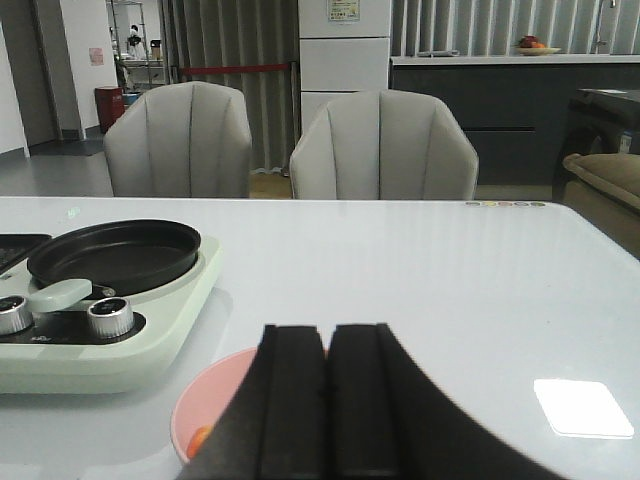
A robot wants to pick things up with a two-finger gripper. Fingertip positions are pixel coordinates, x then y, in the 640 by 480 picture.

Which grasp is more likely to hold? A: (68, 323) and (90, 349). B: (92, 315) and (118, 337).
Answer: B

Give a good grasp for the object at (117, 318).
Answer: [[74, 331], [147, 315]]

